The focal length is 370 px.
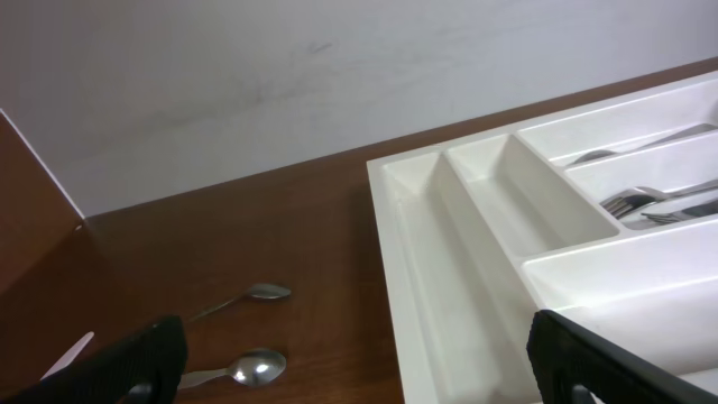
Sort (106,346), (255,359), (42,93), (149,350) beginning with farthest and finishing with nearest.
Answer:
(42,93) > (106,346) > (255,359) > (149,350)

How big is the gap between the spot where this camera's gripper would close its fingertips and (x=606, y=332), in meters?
0.23

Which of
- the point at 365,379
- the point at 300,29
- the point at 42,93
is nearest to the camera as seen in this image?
the point at 365,379

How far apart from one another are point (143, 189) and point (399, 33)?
50.6 centimetres

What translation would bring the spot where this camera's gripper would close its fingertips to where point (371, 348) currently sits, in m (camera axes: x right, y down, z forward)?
(0.010, 0.080, 0.188)

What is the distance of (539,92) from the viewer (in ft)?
1.90

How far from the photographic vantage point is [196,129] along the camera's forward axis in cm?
58.8

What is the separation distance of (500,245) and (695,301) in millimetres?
132

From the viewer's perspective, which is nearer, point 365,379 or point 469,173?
point 365,379

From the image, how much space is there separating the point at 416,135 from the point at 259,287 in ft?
1.17

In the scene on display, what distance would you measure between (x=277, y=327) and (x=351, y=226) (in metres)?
0.15

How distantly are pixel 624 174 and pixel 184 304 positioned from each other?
18.04 inches

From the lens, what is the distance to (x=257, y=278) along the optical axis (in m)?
0.39

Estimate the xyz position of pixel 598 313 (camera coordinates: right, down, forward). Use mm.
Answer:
(170, 79, 258)

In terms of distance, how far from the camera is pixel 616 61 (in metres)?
0.56

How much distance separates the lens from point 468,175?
436 millimetres

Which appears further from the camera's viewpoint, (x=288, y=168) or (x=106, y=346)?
(x=288, y=168)

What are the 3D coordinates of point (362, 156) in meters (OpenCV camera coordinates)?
(0.005, -0.073, 0.578)

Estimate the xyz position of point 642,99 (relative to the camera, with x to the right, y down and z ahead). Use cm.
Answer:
(32.0, -11.7, 40.8)

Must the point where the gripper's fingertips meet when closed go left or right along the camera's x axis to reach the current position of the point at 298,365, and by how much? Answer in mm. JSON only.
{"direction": "left", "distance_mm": 47}

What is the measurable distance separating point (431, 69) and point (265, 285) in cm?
39.8

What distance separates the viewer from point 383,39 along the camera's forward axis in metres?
0.53

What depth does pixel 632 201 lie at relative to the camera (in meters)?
0.33

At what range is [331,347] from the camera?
0.964 ft

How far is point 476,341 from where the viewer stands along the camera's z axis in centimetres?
26.4

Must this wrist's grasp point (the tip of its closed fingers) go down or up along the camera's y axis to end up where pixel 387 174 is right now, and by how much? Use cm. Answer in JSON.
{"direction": "up", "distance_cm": 6.7}

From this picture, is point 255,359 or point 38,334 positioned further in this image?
point 38,334
